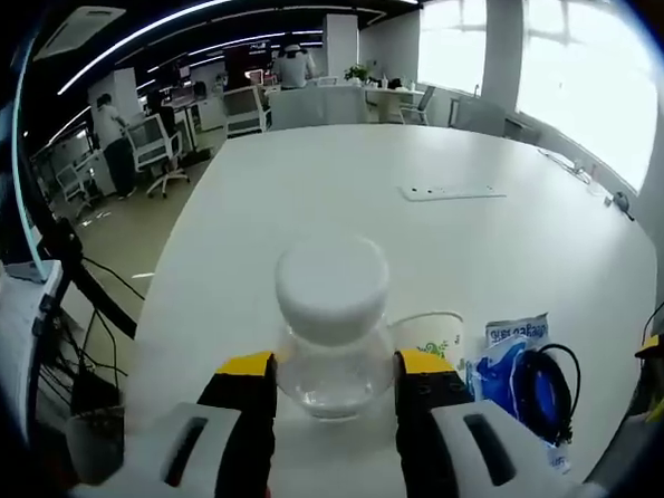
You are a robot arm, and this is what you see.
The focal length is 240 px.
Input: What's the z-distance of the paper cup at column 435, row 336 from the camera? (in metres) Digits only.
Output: 0.159
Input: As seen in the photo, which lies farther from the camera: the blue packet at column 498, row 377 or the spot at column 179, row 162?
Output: spot at column 179, row 162
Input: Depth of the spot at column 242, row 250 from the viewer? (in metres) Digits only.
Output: 0.323
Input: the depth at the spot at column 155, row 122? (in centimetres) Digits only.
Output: 161.8
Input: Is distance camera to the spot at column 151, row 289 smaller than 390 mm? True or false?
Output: True.
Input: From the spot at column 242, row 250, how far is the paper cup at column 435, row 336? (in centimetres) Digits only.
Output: 27.3
